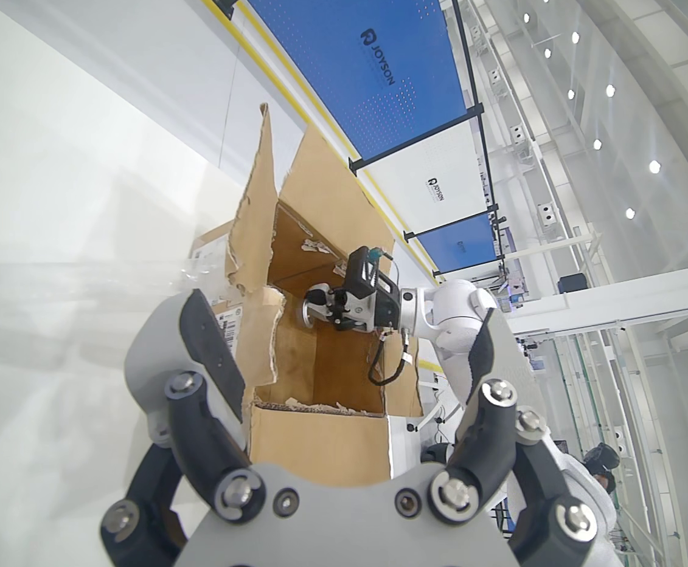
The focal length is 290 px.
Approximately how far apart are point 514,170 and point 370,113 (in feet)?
13.231

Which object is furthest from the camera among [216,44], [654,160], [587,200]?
[587,200]

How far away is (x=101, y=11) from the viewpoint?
3.286 feet

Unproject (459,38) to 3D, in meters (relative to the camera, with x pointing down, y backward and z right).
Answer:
(-1.686, -1.968, 0.787)

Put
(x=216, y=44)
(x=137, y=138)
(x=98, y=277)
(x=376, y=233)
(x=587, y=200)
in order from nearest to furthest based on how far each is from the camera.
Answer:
(x=98, y=277)
(x=137, y=138)
(x=376, y=233)
(x=216, y=44)
(x=587, y=200)

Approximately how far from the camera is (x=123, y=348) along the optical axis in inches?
12.23

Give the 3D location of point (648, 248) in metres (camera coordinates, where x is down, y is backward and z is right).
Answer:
(-0.621, -4.611, 5.224)

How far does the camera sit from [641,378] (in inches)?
195.54

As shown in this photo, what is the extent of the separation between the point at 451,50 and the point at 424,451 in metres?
3.229

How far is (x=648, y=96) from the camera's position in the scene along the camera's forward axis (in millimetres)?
3797

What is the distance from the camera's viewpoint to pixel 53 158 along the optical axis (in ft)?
0.968

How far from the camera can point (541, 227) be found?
5157 millimetres

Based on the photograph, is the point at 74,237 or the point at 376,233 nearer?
the point at 74,237

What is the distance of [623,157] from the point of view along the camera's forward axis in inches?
177.57

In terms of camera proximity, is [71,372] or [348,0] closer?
[71,372]

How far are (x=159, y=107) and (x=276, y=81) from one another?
1.071 meters

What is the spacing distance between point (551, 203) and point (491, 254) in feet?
7.134

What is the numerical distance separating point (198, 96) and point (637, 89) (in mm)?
5938

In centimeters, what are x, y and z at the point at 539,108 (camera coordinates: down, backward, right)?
(-329.6, -532.7, 364.9)

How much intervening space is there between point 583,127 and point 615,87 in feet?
2.836

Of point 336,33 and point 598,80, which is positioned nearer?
point 336,33

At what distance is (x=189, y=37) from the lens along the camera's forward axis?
136.9 cm

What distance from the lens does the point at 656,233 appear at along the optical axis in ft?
14.461
